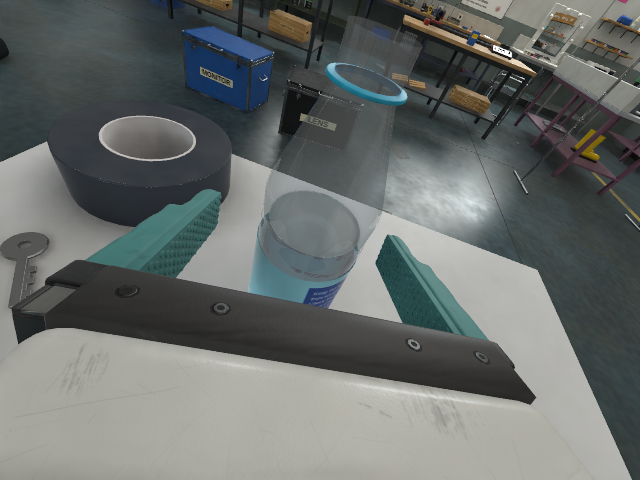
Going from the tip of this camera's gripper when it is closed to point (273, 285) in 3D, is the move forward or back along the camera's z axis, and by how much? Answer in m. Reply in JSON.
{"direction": "back", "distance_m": 0.026}

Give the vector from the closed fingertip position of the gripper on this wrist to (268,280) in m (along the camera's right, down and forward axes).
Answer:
(-0.019, 0.030, -0.026)

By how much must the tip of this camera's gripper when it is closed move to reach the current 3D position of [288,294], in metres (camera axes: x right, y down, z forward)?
(-0.007, 0.038, -0.026)

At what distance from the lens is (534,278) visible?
37.0 cm

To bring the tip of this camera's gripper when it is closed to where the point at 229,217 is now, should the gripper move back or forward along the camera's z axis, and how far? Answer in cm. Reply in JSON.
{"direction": "forward", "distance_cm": 10.8}

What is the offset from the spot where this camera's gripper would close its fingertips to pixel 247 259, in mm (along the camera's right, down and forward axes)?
(-58, 25, 78)

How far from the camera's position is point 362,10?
19.244 feet

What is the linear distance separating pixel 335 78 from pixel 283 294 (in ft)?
0.367

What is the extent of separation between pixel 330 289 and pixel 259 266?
0.044 meters

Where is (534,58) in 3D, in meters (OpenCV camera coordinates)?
(4.060, -3.435, 5.233)

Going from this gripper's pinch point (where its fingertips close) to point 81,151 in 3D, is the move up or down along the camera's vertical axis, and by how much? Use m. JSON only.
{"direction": "up", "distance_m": 0.067}

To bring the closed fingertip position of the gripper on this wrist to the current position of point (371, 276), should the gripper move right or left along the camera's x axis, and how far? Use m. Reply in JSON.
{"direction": "right", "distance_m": 0.065}

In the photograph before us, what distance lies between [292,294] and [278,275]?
0.051 feet

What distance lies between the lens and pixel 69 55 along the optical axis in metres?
2.334

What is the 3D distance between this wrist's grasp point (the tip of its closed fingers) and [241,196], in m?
0.163

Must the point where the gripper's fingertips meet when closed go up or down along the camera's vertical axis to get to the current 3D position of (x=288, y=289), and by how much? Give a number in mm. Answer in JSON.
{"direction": "down", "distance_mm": 34}

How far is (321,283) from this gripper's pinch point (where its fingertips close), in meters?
0.047

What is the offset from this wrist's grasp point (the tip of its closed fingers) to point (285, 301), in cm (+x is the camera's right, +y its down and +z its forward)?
(0.2, 2.3, -11.0)

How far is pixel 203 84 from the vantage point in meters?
2.442

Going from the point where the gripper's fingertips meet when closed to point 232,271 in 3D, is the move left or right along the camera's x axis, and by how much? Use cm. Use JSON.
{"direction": "left", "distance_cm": 6.8}
